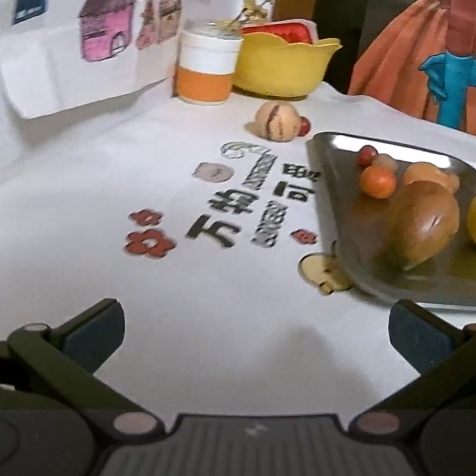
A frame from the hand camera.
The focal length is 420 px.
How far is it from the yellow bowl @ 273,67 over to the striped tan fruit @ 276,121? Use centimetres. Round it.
18 centimetres.
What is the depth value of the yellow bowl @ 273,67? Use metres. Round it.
0.58 metres.
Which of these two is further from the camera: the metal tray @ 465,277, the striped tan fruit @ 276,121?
The striped tan fruit.
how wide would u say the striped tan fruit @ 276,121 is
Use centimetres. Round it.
5 centimetres.
